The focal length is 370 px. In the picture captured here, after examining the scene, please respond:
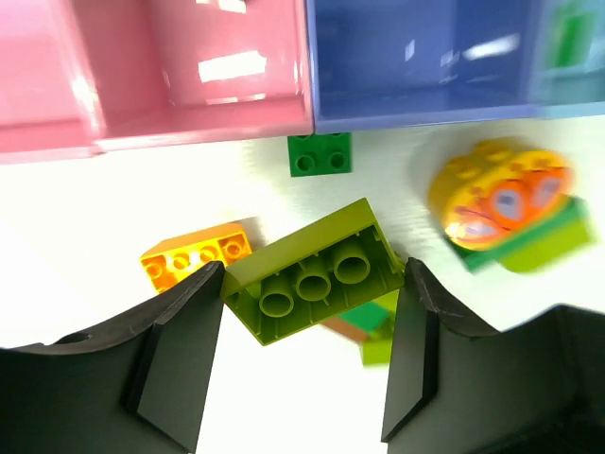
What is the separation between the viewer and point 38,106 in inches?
7.44

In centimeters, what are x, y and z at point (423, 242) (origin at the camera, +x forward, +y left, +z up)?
(22.5, -7.3, -0.7)

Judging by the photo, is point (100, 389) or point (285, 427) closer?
point (100, 389)

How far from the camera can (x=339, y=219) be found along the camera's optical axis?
129mm

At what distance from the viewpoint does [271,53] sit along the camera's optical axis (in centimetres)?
17.9

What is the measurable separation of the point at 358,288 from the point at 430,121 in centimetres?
6.3

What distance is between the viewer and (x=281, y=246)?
13.6cm

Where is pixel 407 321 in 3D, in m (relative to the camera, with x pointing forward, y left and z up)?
(0.108, -0.031, -0.026)

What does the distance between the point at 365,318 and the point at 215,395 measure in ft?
0.467

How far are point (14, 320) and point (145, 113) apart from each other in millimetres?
192

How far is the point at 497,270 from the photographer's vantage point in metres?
0.234

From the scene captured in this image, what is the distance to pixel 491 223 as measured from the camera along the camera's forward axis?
186 mm

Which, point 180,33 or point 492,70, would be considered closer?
point 492,70

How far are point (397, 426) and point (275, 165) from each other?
0.146 m

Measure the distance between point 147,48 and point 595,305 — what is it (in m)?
0.306

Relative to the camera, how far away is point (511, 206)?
183mm

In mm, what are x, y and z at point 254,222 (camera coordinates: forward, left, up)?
(219, 28, 5)

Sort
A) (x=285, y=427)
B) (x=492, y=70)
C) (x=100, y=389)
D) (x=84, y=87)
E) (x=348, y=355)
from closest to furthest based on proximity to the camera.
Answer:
(x=100, y=389) < (x=84, y=87) < (x=492, y=70) < (x=348, y=355) < (x=285, y=427)

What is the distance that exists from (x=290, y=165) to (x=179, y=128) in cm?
6.7

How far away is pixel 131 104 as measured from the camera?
0.145 m

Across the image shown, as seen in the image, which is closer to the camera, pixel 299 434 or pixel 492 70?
pixel 492 70

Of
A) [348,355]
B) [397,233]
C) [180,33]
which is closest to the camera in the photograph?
[180,33]

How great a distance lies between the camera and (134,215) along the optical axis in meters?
0.217
